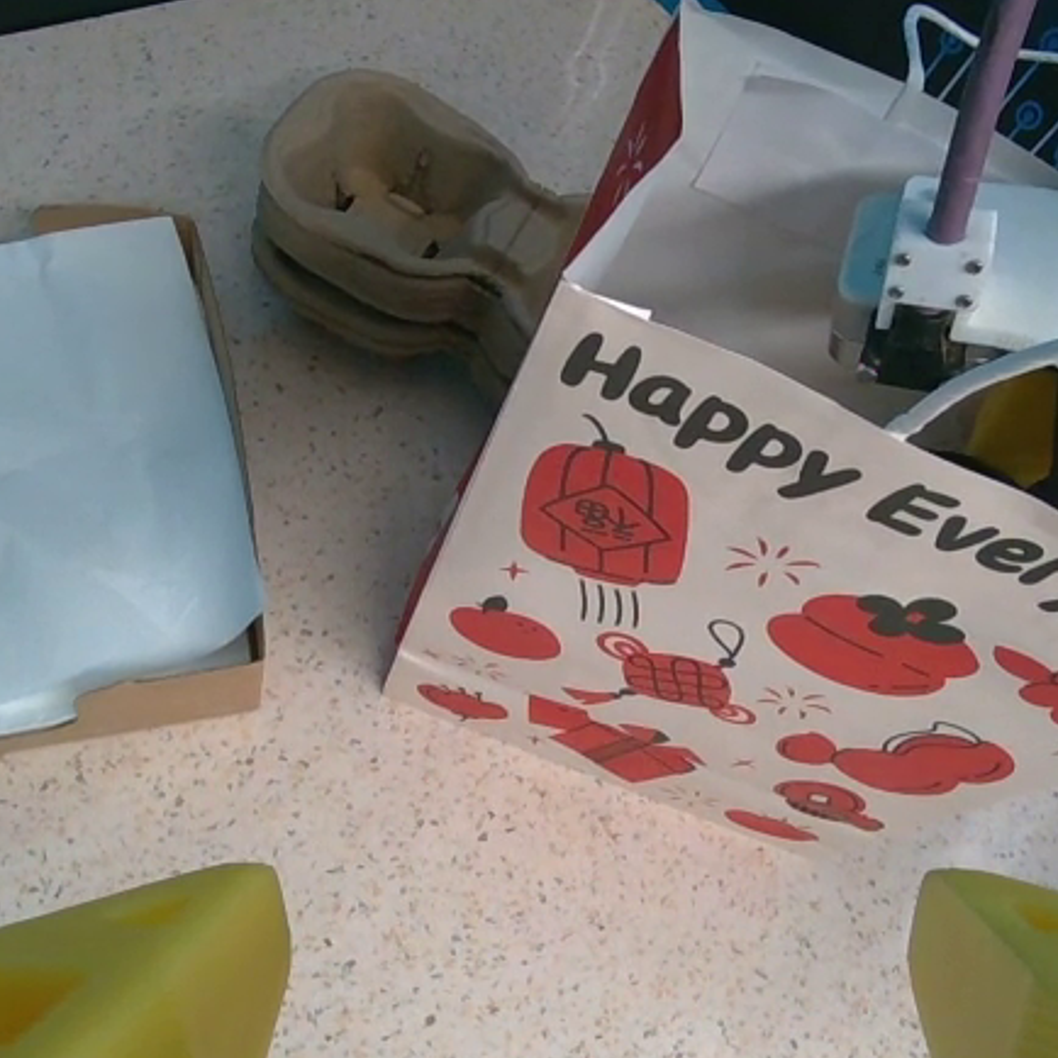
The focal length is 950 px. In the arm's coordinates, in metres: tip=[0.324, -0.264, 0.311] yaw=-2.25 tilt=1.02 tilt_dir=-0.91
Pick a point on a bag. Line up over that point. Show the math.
Bag: at (708, 591)
Going straight down, the gripper lands at: (315, 1039)
Offset right in the picture ≈ 0.072 m
Offset up in the picture ≈ 0.105 m
Picture right, in the arm's axes = (cos(yaw), sin(yaw)) = (cos(-2.25), sin(-2.25)) = (-0.628, -0.778)
Picture up, in the arm's axes = (-sin(yaw), cos(yaw)) = (0.778, -0.628)
Move = offset right × picture right + offset up × picture up = 0.072 × (-0.628, -0.778) + 0.105 × (0.778, -0.628) = (0.036, -0.122) m
New position = tip + move = (0.324, -0.264) + (0.036, -0.122) = (0.360, -0.386) m
Length of the move = √(0.036² + (-0.122)²) = 0.127 m
Already lined up (within 0.02 m)? 0.127 ≥ 0.02, so no
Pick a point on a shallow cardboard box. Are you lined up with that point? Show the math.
Shallow cardboard box: at (213, 691)
Going straight down, the gripper lands at: (315, 1039)
Offset right in the picture ≈ -0.056 m
Offset up in the picture ≈ 0.112 m
Picture right, in the arm's axes = (cos(yaw), sin(yaw)) = (cos(-2.25), sin(-2.25)) = (-0.628, -0.778)
Picture up, in the arm's axes = (-sin(yaw), cos(yaw)) = (0.778, -0.628)
Move = offset right × picture right + offset up × picture up = -0.056 × (-0.628, -0.778) + 0.112 × (0.778, -0.628) = (0.122, -0.027) m
New position = tip + move = (0.324, -0.264) + (0.122, -0.027) = (0.446, -0.291) m
Length of the move = √(0.122² + (-0.027)²) = 0.125 m
Lined up (within 0.02 m)? 0.125 ≥ 0.02, so no
